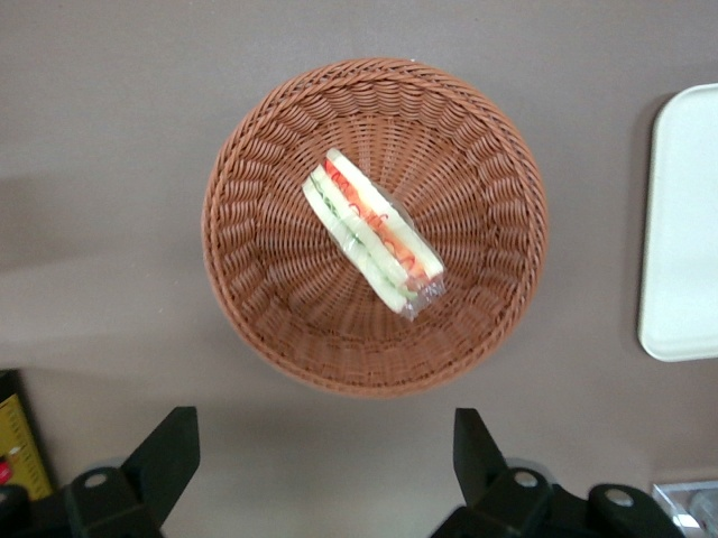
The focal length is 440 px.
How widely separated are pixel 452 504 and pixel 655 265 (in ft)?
1.147

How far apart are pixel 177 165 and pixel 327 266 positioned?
16.8cm

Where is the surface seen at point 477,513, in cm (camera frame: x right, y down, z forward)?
(2.3, 4.8, 8.6)

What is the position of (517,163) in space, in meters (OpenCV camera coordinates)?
(0.124, -0.089, 0.345)

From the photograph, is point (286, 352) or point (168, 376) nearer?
point (286, 352)

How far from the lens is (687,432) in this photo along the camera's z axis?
0.486 metres

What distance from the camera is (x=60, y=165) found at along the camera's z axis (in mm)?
406

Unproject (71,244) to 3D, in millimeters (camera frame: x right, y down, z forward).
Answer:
(-288, -30, 428)

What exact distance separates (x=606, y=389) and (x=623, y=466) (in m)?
0.108

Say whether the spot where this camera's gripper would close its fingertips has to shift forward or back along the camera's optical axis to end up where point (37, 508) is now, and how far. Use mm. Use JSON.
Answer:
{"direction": "back", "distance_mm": 62}

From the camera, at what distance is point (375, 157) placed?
384 mm

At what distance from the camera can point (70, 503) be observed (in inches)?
3.81

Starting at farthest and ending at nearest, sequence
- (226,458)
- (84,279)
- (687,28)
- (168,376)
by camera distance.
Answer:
1. (226,458)
2. (168,376)
3. (84,279)
4. (687,28)

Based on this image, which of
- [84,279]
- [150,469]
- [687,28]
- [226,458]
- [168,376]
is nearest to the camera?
[150,469]

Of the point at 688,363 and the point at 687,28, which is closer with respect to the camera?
the point at 687,28

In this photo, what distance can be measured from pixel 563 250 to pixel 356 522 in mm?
397

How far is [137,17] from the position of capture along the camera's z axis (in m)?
0.370

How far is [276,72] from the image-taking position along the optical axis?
382mm

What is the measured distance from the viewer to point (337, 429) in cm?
48.7

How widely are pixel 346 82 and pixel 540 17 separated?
0.185 metres

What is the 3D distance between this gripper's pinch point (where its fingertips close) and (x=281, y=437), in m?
0.361

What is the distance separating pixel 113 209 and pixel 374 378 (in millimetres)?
299

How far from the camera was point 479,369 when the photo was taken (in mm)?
465

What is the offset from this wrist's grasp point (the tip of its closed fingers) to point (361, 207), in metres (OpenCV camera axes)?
(0.012, -0.104, 0.174)

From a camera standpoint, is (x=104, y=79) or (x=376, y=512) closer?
(x=104, y=79)

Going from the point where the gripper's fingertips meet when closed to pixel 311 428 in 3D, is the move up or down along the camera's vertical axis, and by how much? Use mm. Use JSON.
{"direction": "down", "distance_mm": 120}

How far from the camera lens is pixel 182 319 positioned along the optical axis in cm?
45.0
